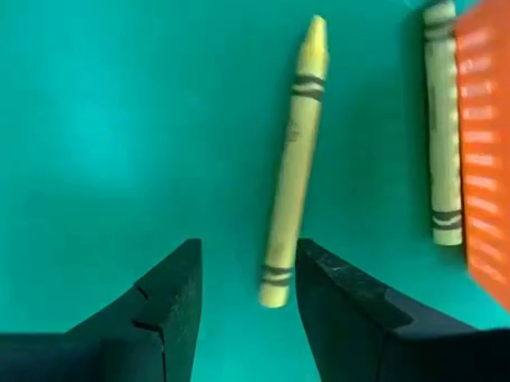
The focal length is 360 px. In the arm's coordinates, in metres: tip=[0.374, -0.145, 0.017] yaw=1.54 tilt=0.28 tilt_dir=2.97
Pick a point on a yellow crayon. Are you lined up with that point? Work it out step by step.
Yellow crayon: at (292, 209)
Spot straight below the gripper: (250, 248)
Gap right in the image ≈ 0.013 m
Gap up in the image ≈ 0.014 m
Image right, in the arm's axes = (cos(yaw), sin(yaw)) = (cos(1.54), sin(1.54)) = (0.031, 1.000)
Image up, in the arm's axes = (-sin(yaw), cos(yaw)) = (-1.000, 0.031)
Move = gap right × image right + gap up × image up = 0.013 × (0.031, 1.000) + 0.014 × (-1.000, 0.031) = (-0.014, 0.013) m
Target = tip + move = (0.374, -0.145) + (-0.014, 0.013) = (0.360, -0.132) m
Distance to move = √((-0.014)² + 0.013²) = 0.019 m
Lined up (within 0.02 m)? 0.019 < 0.02, so yes
